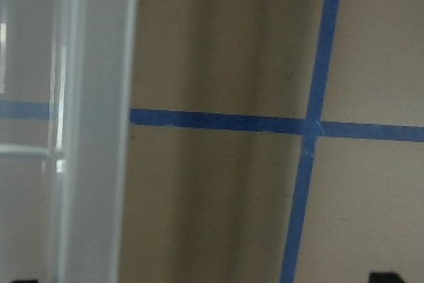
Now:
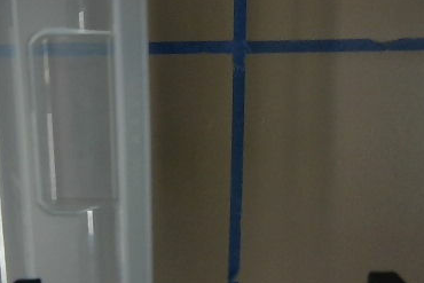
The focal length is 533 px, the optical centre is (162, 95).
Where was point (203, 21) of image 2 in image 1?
[273, 92]
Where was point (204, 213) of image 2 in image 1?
out of view
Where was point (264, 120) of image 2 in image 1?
[328, 218]
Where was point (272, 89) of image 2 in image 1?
[343, 182]
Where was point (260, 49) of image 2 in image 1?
[336, 133]
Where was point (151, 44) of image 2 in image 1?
[205, 115]
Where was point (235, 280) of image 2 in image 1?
out of view
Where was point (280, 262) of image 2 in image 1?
out of view
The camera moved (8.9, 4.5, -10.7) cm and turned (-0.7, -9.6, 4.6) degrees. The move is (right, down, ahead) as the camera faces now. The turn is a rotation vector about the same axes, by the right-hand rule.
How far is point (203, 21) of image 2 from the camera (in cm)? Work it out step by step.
In image 1: (273, 92)
Lens distortion: small
Without the rotation = (273, 92) rotated by (0.7, 9.6, -4.6) degrees = (370, 72)
Shift in x = 370 - 203 = 167 px
Pixels from centre = 370 - 162 = 208 px
Depth = (focal length × move right - pixels from centre × move ahead) / shift = (533 × 8.9 - 208 × (-10.7)) / 167 = (4743.7 - (-2225.6)) / 167 = 6969.3 / 167 = 41.7 cm
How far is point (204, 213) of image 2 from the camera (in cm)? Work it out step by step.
In image 1: out of view, so can't triangulate
Estimated depth ≈ 45.3 cm
